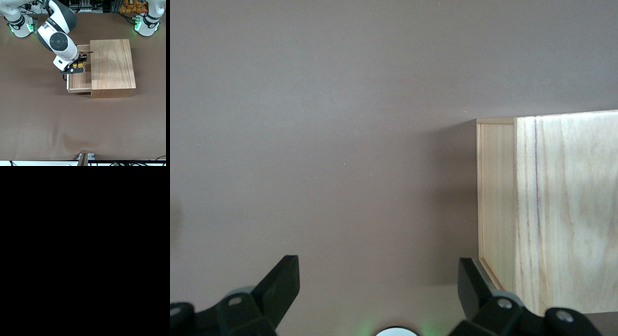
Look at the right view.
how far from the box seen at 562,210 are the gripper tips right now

38.6 centimetres

